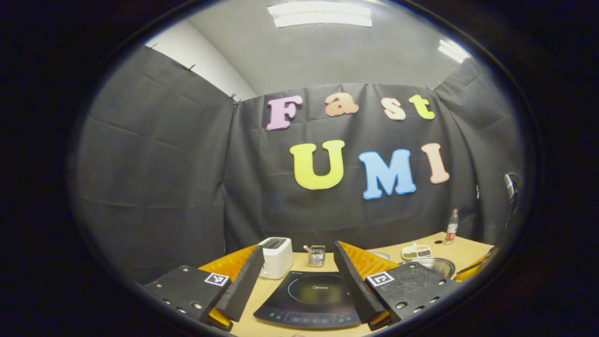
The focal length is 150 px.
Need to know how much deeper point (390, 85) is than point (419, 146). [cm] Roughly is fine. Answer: 15
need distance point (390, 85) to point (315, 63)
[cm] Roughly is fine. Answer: 153
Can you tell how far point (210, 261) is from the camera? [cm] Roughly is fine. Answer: 69
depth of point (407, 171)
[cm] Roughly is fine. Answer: 80
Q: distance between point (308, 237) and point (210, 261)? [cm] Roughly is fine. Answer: 70
